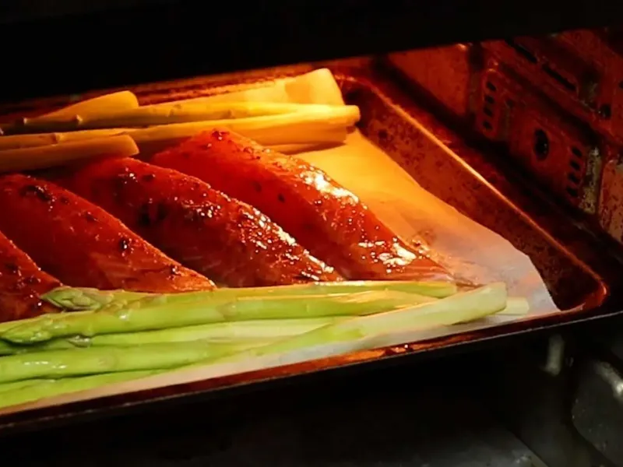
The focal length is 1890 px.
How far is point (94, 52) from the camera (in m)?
0.555
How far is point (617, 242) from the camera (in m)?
0.703
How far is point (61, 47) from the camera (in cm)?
55.2
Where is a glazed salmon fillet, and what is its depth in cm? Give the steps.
Location: (304, 206)
Edge pixels: (188, 140), (447, 279)
Size in the image = √((447 − 188)² + (279 − 140)²) = 294 px
Physical size ≈ 11.5 cm
Distance from the camera = focal length × physical size / size in the image = 1890 × 11.5 / 294 = 73.9 cm
